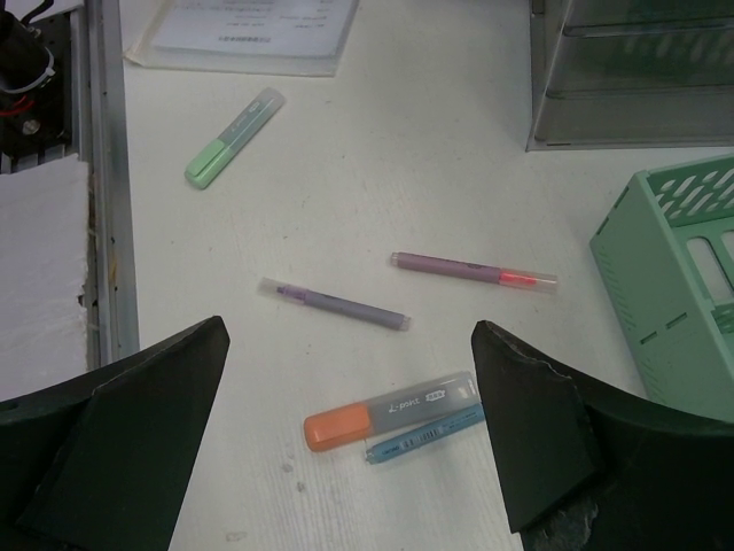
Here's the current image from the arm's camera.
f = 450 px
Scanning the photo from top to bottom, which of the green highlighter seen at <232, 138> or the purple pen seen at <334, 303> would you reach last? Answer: The purple pen.
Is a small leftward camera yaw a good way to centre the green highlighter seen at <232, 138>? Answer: Yes.
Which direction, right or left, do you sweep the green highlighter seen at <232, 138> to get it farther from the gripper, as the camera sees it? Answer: Left.
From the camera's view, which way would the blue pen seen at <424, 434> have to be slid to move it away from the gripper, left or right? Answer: Right.
